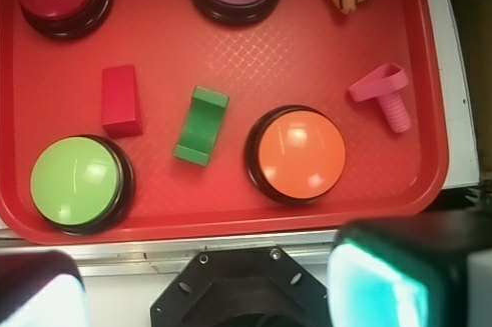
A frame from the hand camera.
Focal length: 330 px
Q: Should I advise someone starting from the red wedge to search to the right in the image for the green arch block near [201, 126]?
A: yes
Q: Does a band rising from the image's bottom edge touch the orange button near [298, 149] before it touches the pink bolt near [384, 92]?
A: yes
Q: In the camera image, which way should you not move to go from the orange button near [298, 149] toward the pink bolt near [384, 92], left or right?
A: left
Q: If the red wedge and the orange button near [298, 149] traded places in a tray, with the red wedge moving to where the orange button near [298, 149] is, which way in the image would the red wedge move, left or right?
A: right
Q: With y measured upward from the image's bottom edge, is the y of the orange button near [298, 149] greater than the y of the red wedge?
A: no
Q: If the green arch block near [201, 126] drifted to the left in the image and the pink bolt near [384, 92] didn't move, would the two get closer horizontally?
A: no
